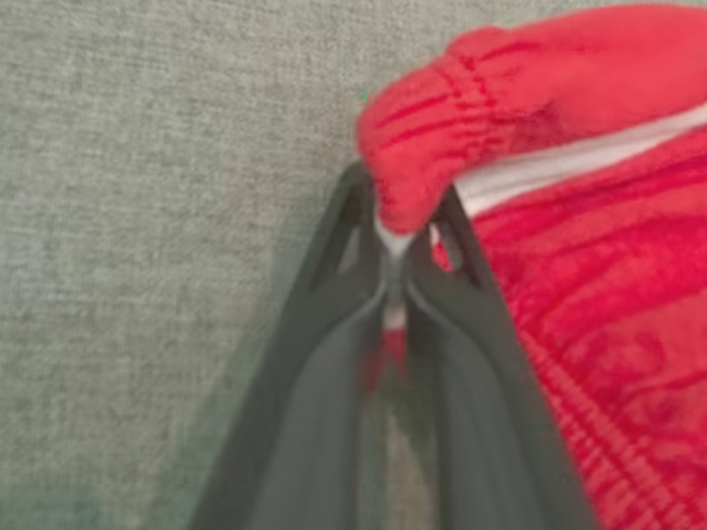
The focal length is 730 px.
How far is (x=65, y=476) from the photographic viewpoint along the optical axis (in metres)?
0.10

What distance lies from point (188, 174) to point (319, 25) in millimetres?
38

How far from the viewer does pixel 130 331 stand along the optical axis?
0.10m

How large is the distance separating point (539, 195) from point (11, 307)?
0.270ft

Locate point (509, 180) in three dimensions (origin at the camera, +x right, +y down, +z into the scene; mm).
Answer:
(26, -14, 118)

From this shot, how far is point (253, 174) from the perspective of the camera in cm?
11.4

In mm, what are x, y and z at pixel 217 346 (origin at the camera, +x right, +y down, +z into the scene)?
(-19, 11, 107)

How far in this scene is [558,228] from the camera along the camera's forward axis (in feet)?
0.40

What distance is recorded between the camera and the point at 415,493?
110 mm

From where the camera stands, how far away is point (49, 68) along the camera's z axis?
10.7 centimetres

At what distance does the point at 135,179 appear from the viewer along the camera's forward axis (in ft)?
0.35

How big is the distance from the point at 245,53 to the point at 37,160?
3.7 centimetres

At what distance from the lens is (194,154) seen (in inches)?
4.40

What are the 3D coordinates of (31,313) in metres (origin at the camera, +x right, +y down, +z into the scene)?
(-0.043, 0.006, 0.099)

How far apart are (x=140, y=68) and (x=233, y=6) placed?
0.067 feet

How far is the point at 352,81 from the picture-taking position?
12.4 cm

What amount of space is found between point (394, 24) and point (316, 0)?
0.02m
